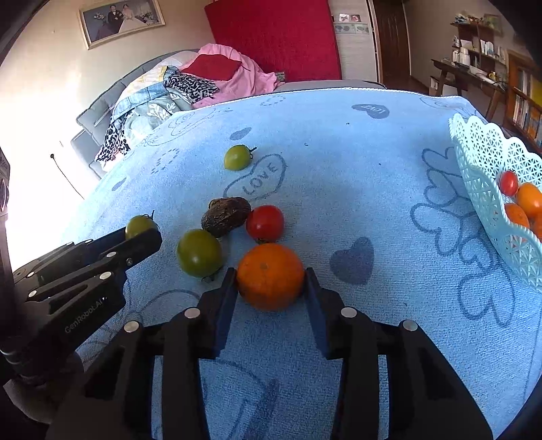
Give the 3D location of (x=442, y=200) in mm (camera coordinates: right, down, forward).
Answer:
(153, -19, 135)

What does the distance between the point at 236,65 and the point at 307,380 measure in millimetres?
2011

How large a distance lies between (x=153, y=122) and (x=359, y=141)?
96.8cm

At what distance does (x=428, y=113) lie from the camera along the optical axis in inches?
9.16

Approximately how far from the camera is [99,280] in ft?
0.237

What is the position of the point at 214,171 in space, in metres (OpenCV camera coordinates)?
(-0.066, -0.061, 0.242)

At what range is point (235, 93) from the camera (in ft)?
4.104

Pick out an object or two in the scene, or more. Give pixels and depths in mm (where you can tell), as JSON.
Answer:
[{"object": "pale blue lattice basket", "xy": [475, 149]}, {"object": "dark wrinkled fruit", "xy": [226, 217], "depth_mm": 145}, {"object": "red tomato", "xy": [264, 223], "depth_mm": 143}, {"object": "orange", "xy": [271, 280], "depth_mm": 102}]

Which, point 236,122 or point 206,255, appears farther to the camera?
point 236,122

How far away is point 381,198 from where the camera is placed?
156mm

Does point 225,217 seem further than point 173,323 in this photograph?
Yes

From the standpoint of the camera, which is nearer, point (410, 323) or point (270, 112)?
point (410, 323)

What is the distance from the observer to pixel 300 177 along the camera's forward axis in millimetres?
196

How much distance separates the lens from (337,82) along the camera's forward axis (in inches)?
62.69

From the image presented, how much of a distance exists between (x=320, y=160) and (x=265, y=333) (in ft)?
0.563

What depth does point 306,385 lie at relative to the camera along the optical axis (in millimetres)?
87

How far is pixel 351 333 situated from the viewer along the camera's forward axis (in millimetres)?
64

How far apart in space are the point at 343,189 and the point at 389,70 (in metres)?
5.303
